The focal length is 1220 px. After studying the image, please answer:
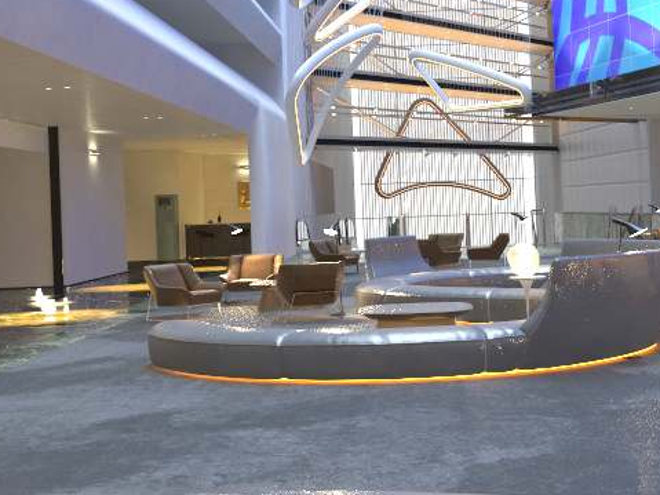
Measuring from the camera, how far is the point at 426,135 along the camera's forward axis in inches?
1969

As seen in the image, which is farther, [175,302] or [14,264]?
[14,264]

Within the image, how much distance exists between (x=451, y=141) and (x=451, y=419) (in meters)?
43.6

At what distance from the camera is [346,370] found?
10292 mm

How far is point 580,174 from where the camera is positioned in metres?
55.0

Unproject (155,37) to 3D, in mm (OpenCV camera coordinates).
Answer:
(-2762, -3318, 19384)

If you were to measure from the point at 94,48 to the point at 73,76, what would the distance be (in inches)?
35.4

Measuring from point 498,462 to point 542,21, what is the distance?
175 ft

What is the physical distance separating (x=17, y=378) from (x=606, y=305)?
18.1ft

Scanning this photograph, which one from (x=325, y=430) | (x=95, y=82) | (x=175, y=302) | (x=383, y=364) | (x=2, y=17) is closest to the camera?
(x=325, y=430)

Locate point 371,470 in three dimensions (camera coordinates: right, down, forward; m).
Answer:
(0.24, 1.26, 6.97)

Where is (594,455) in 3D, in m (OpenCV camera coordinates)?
(1.53, 1.20, 7.05)

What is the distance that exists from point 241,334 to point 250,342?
0.22 meters

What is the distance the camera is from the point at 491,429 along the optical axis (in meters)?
8.02

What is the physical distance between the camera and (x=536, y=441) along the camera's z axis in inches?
297

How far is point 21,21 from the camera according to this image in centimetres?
1363

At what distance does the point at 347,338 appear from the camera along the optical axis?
407 inches

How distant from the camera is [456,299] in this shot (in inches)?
580

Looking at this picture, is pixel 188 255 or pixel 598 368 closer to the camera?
pixel 598 368

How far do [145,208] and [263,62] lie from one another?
5.96 m

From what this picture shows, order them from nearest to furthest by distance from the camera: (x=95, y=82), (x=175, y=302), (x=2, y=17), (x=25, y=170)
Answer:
(x=2, y=17) < (x=175, y=302) < (x=95, y=82) < (x=25, y=170)

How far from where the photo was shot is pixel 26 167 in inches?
1047

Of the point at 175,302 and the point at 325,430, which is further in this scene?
the point at 175,302
